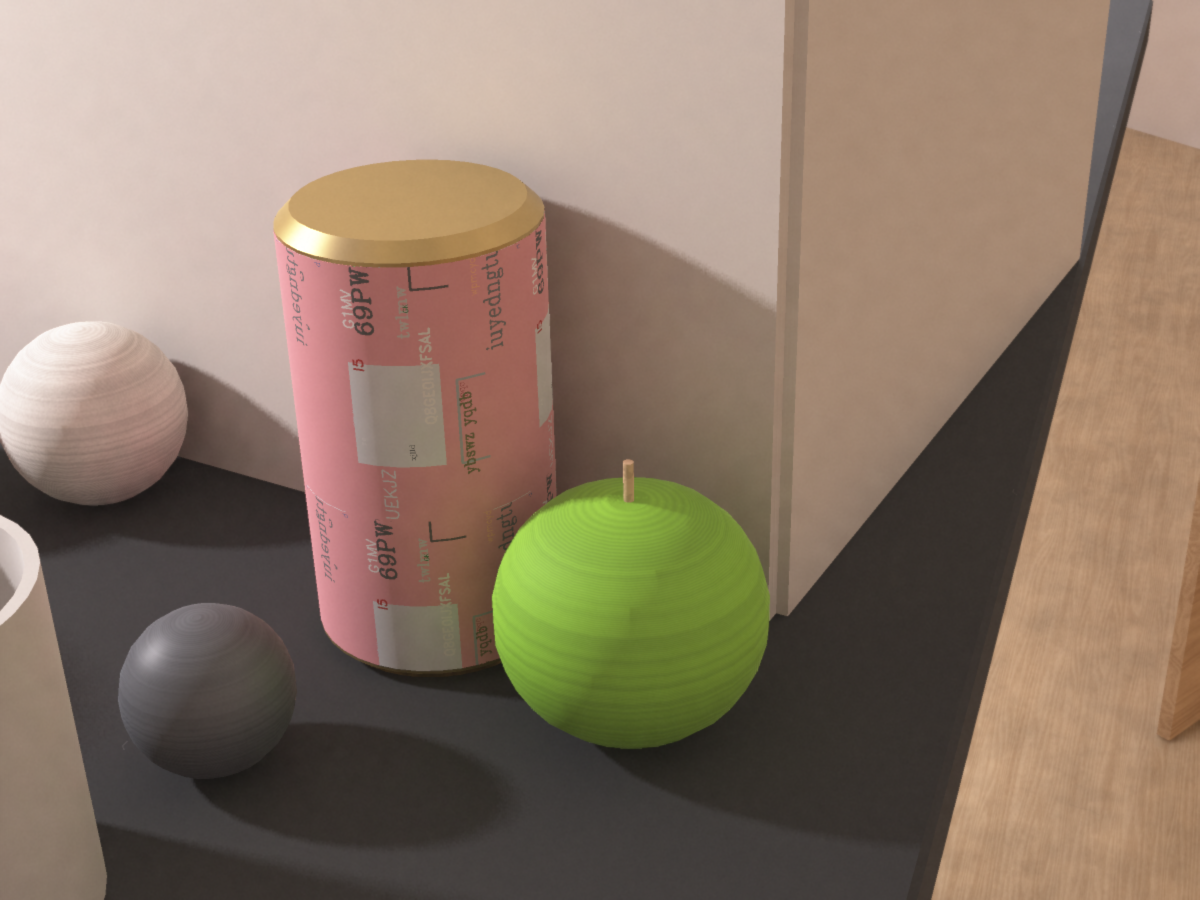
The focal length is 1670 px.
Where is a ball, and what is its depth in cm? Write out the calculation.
Position in the image: (92, 413)
Edges: (94, 321), (94, 504)
Span in the image = 504 - 321 = 183 px
Real span ≈ 5.5 cm
Depth = focal length * real span / span in the image = 1670 * 5.5 / 183 = 50.2 cm
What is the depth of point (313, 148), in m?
0.466
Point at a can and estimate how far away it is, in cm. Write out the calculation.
Position in the image: (417, 399)
Edges: (403, 160), (450, 675)
Span in the image = sqrt((450 - 403)^2 + (675 - 160)^2) = 517 px
Real span ≈ 13.3 cm
Depth = focal length * real span / span in the image = 1670 * 13.3 / 517 = 43.0 cm
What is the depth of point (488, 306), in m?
0.393
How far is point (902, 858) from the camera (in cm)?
37.5
